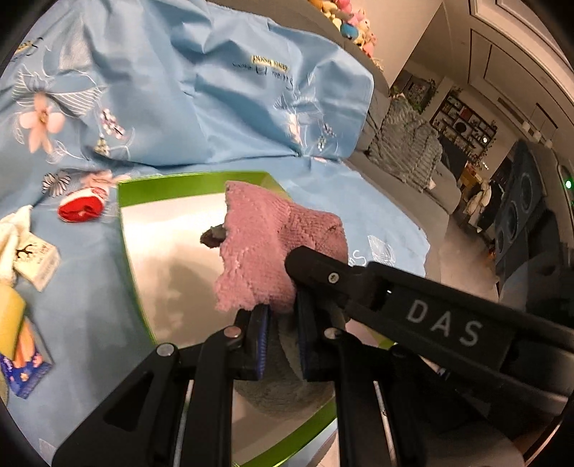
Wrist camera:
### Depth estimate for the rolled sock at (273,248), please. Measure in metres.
0.113 m.

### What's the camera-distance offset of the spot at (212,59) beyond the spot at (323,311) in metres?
0.200 m.

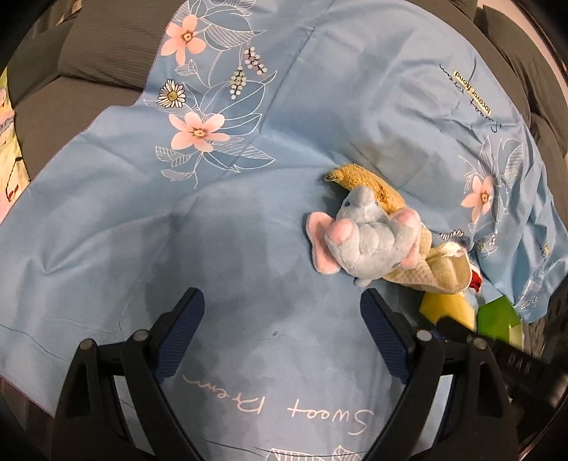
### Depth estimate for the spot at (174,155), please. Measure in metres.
0.260 m.

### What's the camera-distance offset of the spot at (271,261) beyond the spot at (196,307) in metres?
0.110 m.

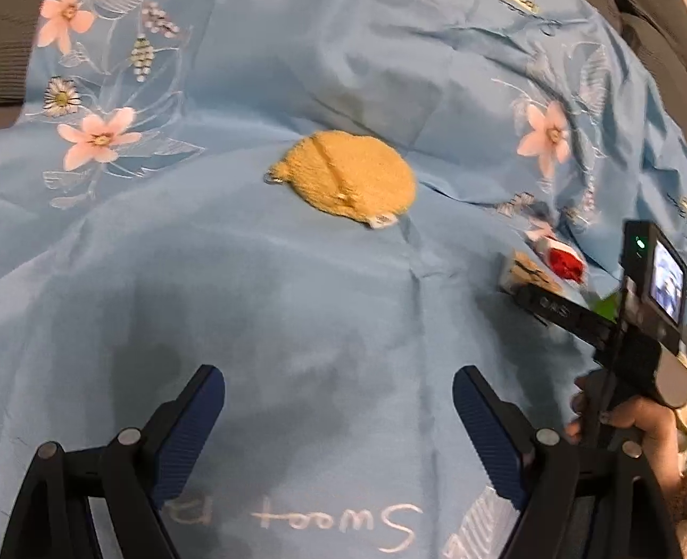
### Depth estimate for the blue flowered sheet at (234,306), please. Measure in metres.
0.194 m.

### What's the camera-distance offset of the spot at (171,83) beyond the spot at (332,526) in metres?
0.143 m.

